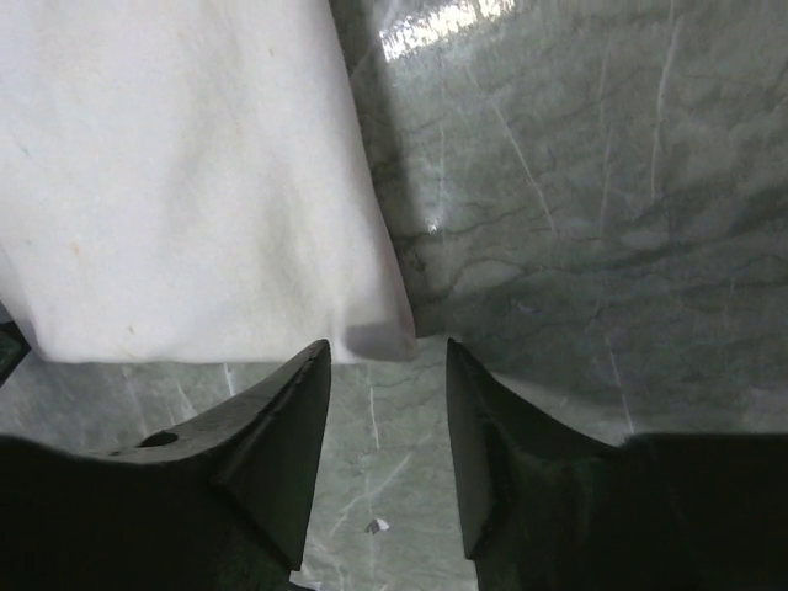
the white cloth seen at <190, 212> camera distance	15.4 cm
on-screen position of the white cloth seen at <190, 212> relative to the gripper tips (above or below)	above
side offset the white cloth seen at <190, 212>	6.4 cm left
